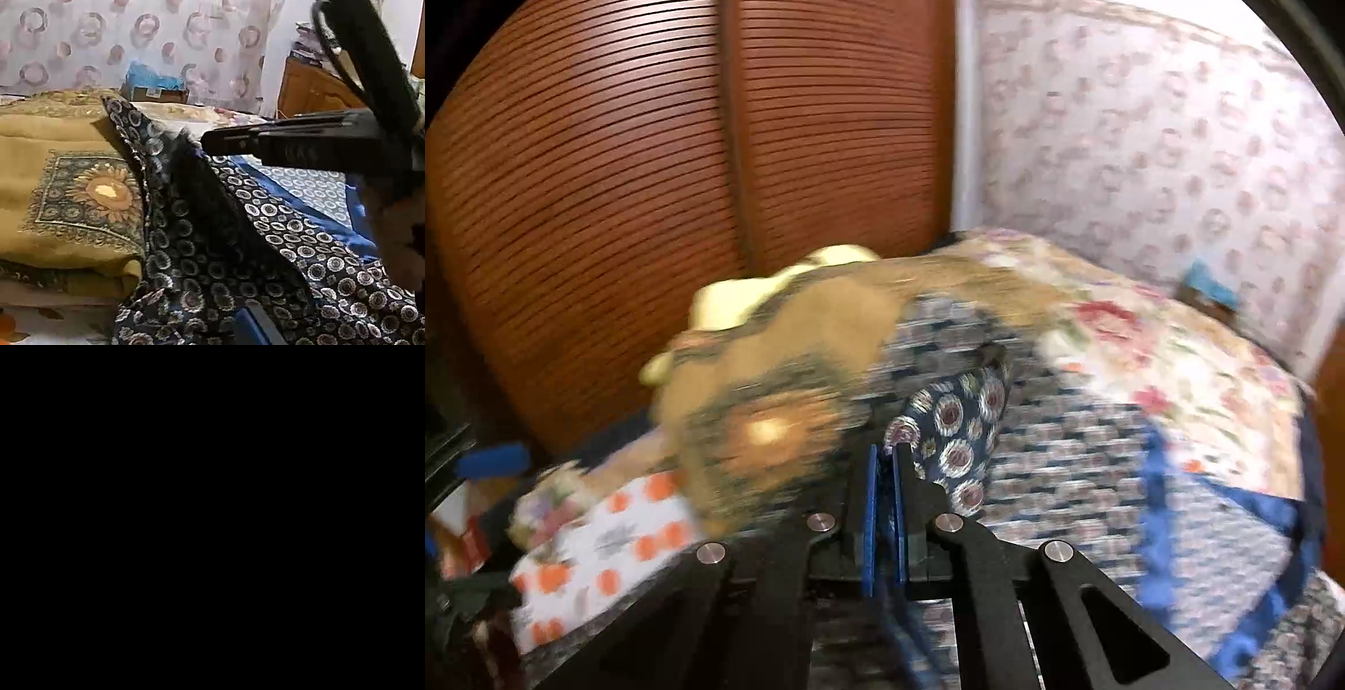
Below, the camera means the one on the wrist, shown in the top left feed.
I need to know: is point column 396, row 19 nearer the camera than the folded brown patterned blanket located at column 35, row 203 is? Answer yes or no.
no

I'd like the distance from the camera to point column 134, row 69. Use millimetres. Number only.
2022

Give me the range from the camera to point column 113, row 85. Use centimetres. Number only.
203.7

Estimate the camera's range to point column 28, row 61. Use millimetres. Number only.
1784

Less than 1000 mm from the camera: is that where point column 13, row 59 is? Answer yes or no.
no

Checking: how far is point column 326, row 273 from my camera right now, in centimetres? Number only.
30.7

